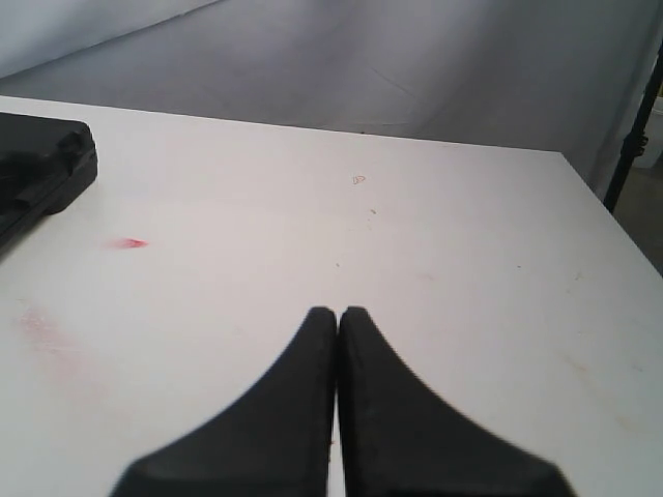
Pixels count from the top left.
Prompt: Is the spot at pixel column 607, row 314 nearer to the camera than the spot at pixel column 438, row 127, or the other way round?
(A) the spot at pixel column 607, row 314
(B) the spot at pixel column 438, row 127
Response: A

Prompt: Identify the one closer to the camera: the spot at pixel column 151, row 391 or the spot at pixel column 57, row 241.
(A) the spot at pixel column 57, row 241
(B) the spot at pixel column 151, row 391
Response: B

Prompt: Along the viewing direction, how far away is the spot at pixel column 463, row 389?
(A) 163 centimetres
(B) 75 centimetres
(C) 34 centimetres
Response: C

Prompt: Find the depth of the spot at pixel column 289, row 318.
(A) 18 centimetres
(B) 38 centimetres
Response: B

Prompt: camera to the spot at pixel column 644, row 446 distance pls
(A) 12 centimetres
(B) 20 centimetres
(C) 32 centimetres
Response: C

